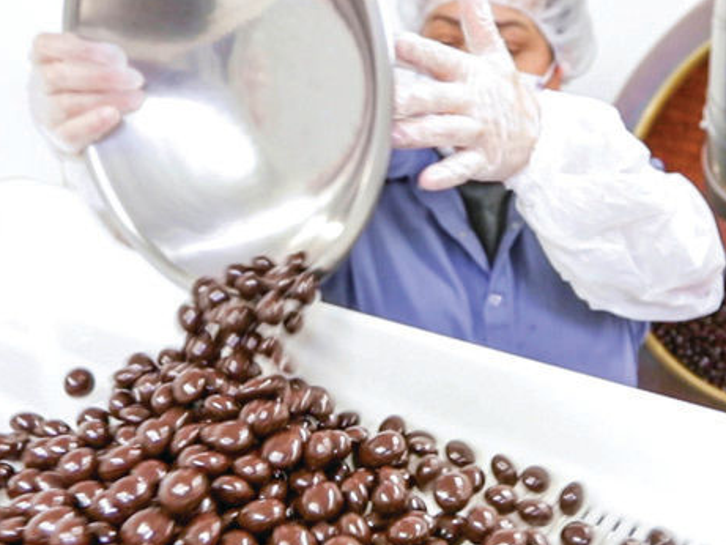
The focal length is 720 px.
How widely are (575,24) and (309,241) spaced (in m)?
0.82

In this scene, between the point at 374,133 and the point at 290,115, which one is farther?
the point at 290,115

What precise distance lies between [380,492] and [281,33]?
65 cm

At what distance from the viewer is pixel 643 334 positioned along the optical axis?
1240 mm

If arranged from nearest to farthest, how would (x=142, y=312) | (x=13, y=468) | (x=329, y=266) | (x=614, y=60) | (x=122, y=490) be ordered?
(x=122, y=490) → (x=13, y=468) → (x=329, y=266) → (x=142, y=312) → (x=614, y=60)

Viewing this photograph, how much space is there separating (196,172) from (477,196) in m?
0.45

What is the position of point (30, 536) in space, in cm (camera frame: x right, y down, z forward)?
(-26, 21, 57)

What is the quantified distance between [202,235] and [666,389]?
3.10 ft

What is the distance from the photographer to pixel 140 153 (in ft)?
3.60

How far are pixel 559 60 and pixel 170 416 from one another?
1132 millimetres

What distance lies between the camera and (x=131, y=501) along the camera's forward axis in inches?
23.9

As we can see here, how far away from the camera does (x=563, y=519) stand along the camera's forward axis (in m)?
0.66

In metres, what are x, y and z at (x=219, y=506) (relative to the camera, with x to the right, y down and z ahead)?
(-0.13, 0.21, 0.63)

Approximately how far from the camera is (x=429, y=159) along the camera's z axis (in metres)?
1.18

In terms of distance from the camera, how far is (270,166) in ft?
3.46

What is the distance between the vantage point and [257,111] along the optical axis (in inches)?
41.8

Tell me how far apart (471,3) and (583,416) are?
53 cm

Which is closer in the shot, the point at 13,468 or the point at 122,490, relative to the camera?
the point at 122,490

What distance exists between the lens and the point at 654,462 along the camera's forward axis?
654 millimetres

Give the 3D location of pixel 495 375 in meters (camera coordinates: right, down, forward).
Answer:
(0.14, 0.11, 0.74)

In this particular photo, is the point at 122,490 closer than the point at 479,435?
Yes

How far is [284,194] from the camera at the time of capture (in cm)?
104

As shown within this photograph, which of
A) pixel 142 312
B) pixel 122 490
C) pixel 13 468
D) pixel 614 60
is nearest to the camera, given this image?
pixel 122 490
